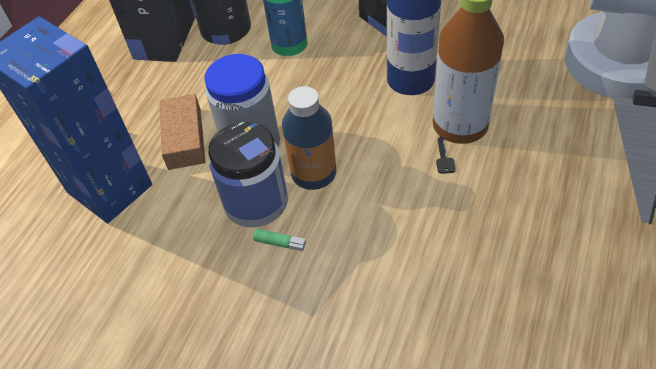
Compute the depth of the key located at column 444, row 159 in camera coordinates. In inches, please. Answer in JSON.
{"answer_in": 29.1}
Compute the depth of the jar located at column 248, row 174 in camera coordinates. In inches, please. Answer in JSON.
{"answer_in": 25.0}
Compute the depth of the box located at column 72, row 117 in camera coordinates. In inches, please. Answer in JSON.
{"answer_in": 24.1}
